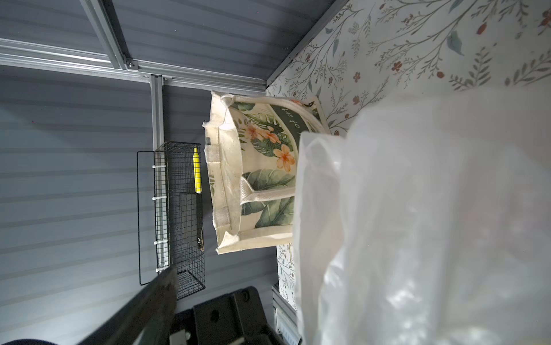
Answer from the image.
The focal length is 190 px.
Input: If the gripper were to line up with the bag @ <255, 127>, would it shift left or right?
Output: left
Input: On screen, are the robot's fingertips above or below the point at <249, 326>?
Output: above
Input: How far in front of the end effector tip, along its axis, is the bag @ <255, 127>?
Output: approx. 9.3 in
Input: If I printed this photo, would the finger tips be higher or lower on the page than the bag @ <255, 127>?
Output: lower
